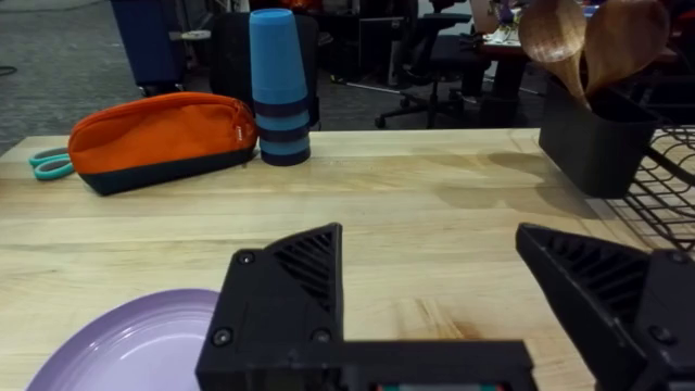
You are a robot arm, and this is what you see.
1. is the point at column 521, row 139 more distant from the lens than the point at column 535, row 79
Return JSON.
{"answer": false}
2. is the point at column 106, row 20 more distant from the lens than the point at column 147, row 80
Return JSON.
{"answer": true}
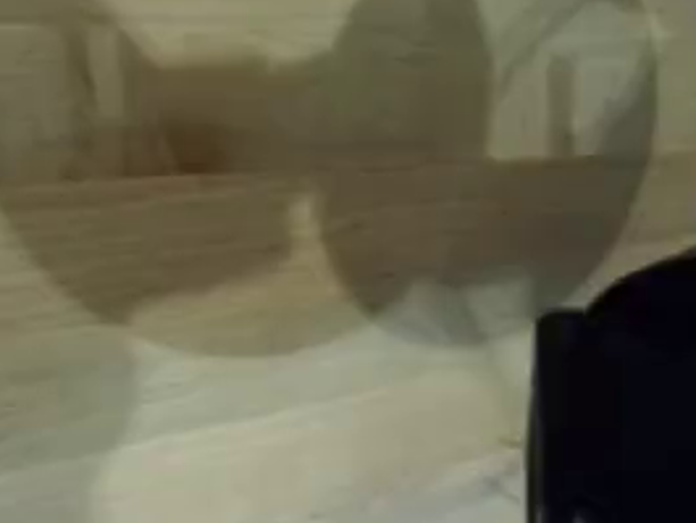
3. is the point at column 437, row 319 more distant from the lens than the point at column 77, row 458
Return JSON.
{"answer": true}
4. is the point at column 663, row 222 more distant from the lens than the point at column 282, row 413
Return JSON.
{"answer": true}
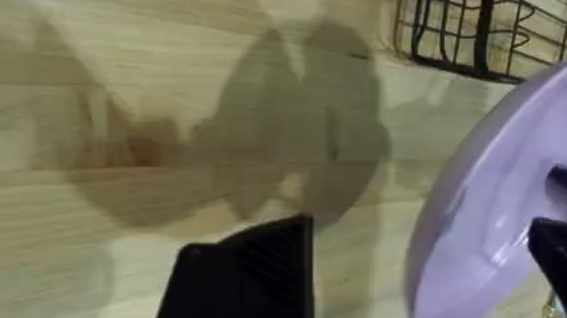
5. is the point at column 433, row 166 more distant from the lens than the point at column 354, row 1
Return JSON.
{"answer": true}
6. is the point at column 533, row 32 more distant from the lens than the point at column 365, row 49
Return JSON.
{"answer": true}
